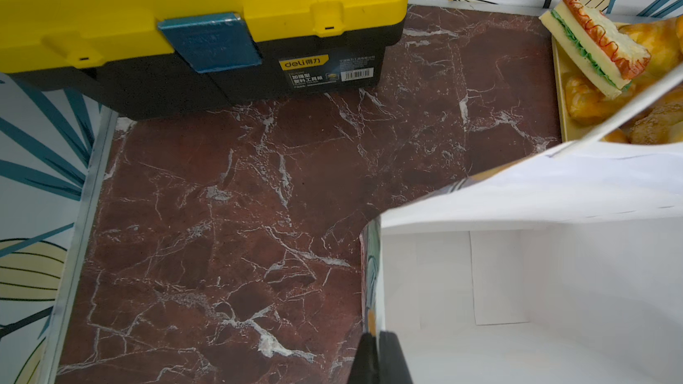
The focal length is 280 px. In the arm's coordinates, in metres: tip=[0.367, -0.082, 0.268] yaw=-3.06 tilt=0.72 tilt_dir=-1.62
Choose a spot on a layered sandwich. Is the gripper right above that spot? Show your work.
Layered sandwich: pixel (610, 57)
Where the gripper would land: (354, 283)
Gap right in the picture ≈ 0.319 m
Gap up in the picture ≈ 0.260 m
Picture right, in the arm's axes = (cos(yaw), sin(yaw)) = (cos(-3.06), sin(-3.06)) = (-0.997, -0.082)
Picture up, in the arm's axes = (-sin(yaw), cos(yaw)) = (0.082, -0.997)
Move = gap right × picture right + gap up × picture up = 0.319 × (-0.997, -0.082) + 0.260 × (0.082, -0.997) = (-0.297, -0.285) m
New position = tip + move = (0.367, -0.082) + (-0.297, -0.285) = (0.070, -0.367) m
Distance to move = √((-0.297)² + (-0.285)²) = 0.412 m
Lined up (within 0.02 m)? 0.412 ≥ 0.02, so no
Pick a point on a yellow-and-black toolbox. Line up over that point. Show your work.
Yellow-and-black toolbox: pixel (170, 27)
Where the gripper would land: (354, 283)
Gap right in the picture ≈ -0.155 m
Gap up in the picture ≈ 0.197 m
Picture right, in the arm's axes = (cos(yaw), sin(yaw)) = (cos(-3.06), sin(-3.06)) = (-0.997, -0.082)
Picture up, in the arm's axes = (-sin(yaw), cos(yaw)) = (0.082, -0.997)
Move = gap right × picture right + gap up × picture up = -0.155 × (-0.997, -0.082) + 0.197 × (0.082, -0.997) = (0.171, -0.184) m
New position = tip + move = (0.367, -0.082) + (0.171, -0.184) = (0.538, -0.266) m
Distance to move = √(0.171² + (-0.184)²) = 0.251 m
Lined up already (within 0.02 m)? 0.251 ≥ 0.02, so no
